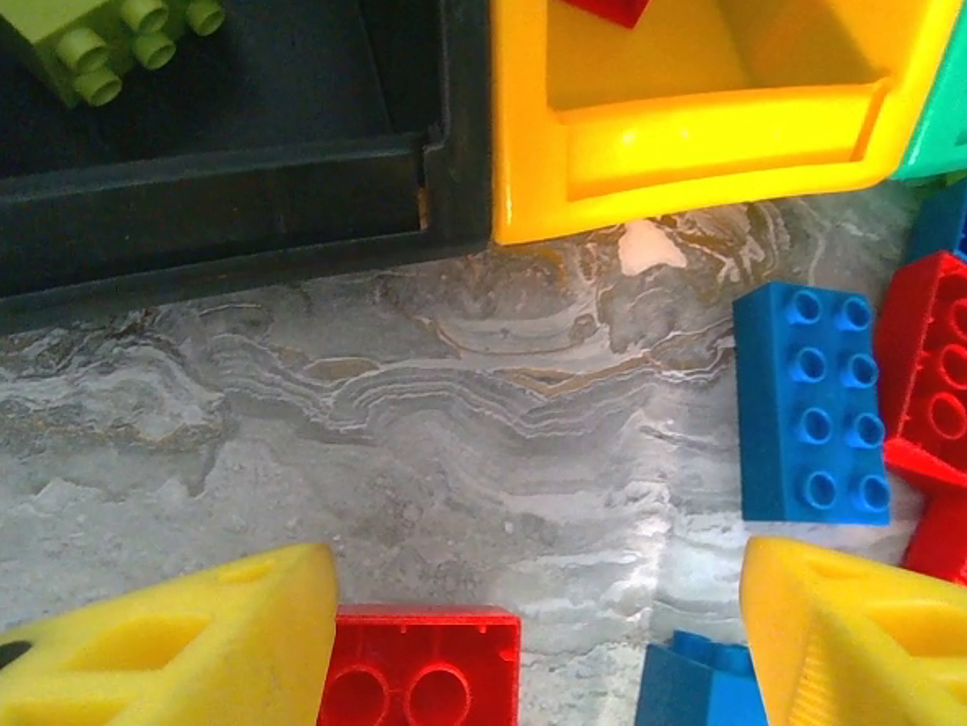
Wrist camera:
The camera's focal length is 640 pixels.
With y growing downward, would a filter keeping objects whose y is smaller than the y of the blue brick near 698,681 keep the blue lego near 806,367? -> yes
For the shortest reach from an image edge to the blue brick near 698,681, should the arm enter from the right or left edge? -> right
